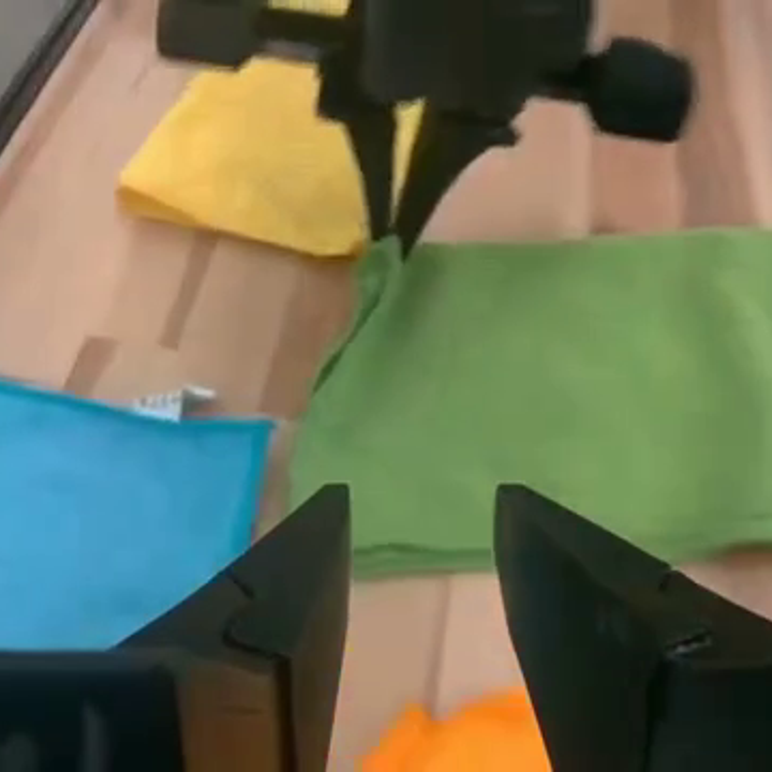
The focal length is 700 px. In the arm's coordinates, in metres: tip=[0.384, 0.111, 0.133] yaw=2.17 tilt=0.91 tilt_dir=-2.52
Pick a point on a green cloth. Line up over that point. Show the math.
Green cloth: pixel (747, 387)
Going straight down, the gripper lands at: (400, 669)
Error right in the picture ≈ 0.143 m
Error up in the picture ≈ 0.105 m
Picture right, in the arm's axes = (cos(yaw), sin(yaw)) = (cos(2.17), sin(2.17)) = (-0.564, 0.826)
Picture up, in the arm's axes = (-sin(yaw), cos(yaw)) = (-0.826, -0.564)
Move = error right * picture right + error up * picture up = 0.143 * (-0.564, 0.826) + 0.105 * (-0.826, -0.564) = (-0.167, 0.059) m
Goal = tip + move = (0.384, 0.111) + (-0.167, 0.059) = (0.217, 0.170) m
Length of the move = sqrt((-0.167)^2 + 0.059^2) = 0.177 m
Lined up before the move (within 0.02 m)? 0.177 >= 0.02, so no
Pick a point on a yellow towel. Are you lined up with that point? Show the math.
Yellow towel: pixel (241, 170)
Going straight down, the gripper lands at: (400, 669)
Error right in the picture ≈ -0.072 m
Error up in the picture ≈ 0.238 m
Picture right, in the arm's axes = (cos(yaw), sin(yaw)) = (cos(2.17), sin(2.17)) = (-0.564, 0.826)
Picture up, in the arm's axes = (-sin(yaw), cos(yaw)) = (-0.826, -0.564)
Move = error right * picture right + error up * picture up = -0.072 * (-0.564, 0.826) + 0.238 * (-0.826, -0.564) = (-0.156, -0.194) m
Goal = tip + move = (0.384, 0.111) + (-0.156, -0.194) = (0.228, -0.083) m
Length of the move = sqrt((-0.156)^2 + (-0.194)^2) = 0.249 m
Lined up (within 0.02 m)? 0.249 >= 0.02, so no
